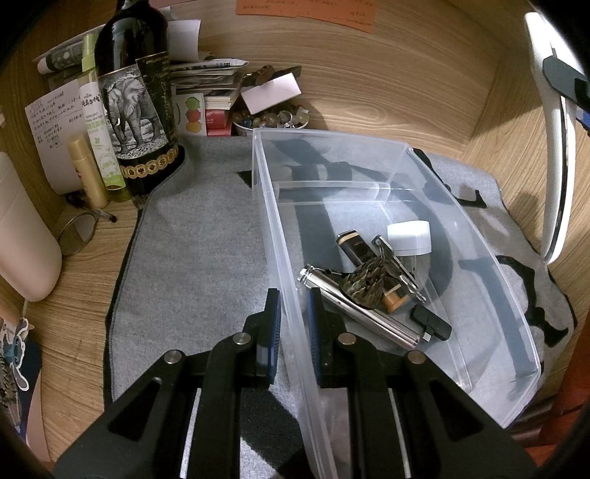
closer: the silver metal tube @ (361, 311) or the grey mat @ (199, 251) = the silver metal tube
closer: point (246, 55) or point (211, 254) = point (211, 254)
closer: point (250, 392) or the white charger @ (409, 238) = point (250, 392)
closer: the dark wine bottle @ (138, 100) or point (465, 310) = the dark wine bottle @ (138, 100)
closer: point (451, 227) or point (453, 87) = point (451, 227)
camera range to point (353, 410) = 4.8 centimeters
